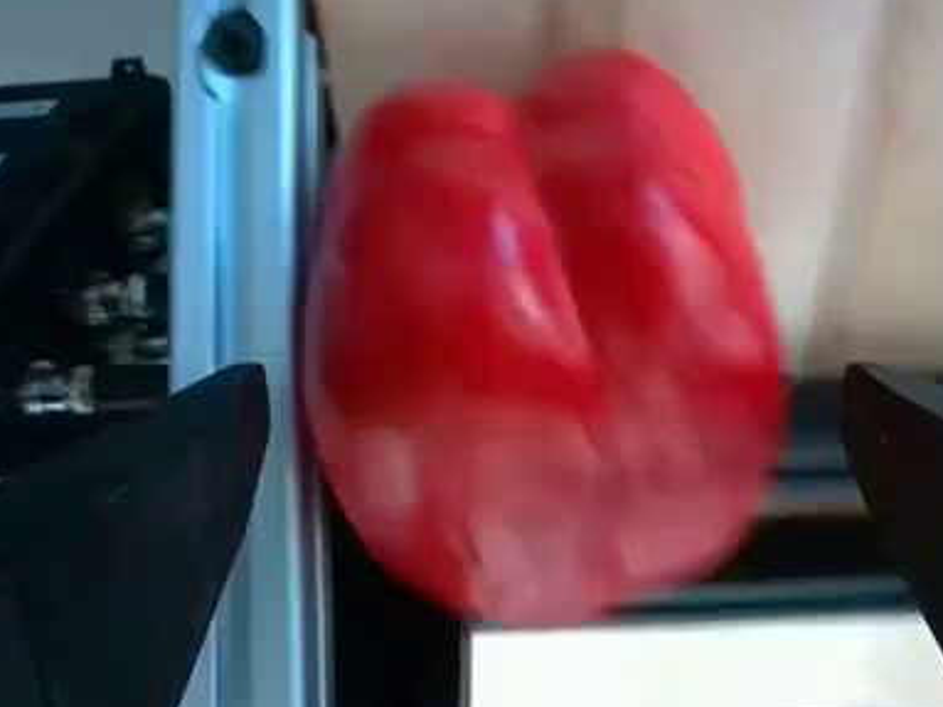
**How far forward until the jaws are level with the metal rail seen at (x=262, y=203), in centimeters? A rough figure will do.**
3cm

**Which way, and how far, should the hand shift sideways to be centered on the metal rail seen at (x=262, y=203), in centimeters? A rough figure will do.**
5cm left

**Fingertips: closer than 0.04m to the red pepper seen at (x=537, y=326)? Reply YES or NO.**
YES

